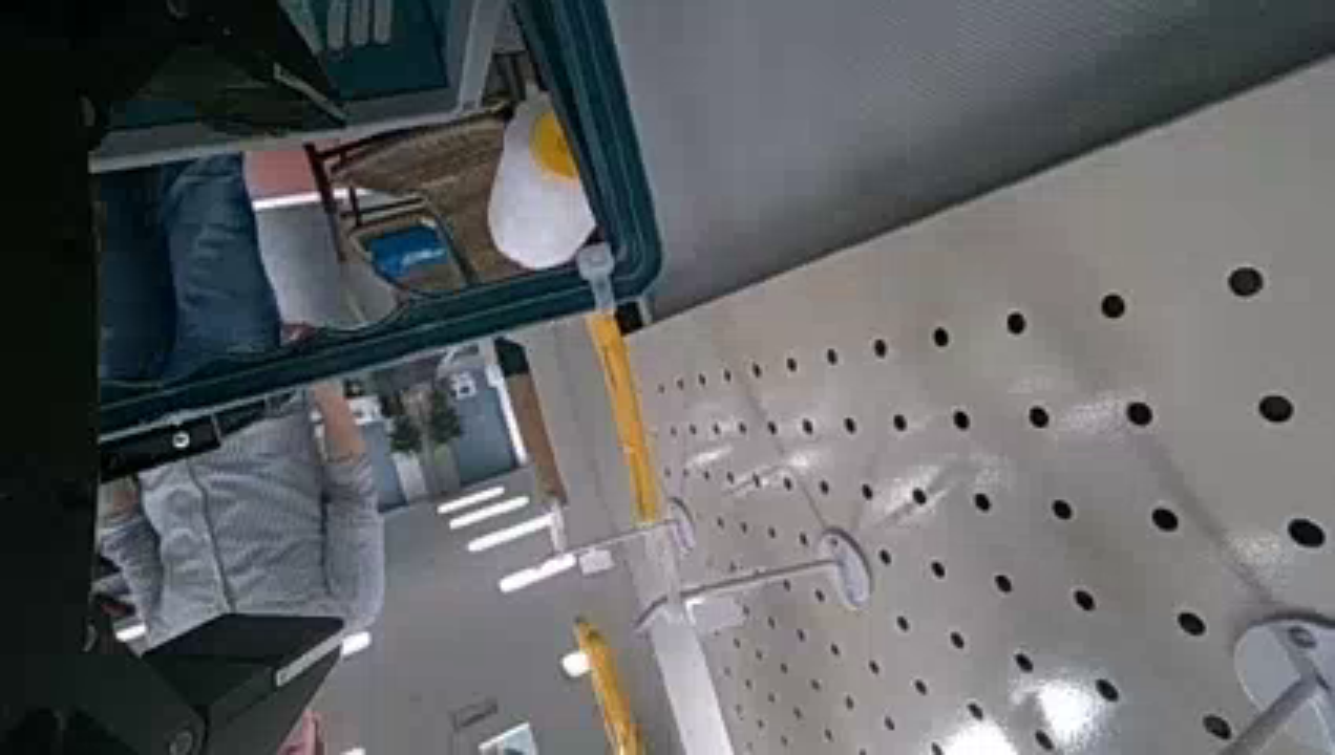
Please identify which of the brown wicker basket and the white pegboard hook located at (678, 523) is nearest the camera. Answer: white pegboard hook
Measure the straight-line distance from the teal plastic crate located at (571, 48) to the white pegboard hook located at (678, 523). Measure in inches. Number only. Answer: 14.0
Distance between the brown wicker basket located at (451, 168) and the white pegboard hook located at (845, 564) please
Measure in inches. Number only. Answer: 68.8
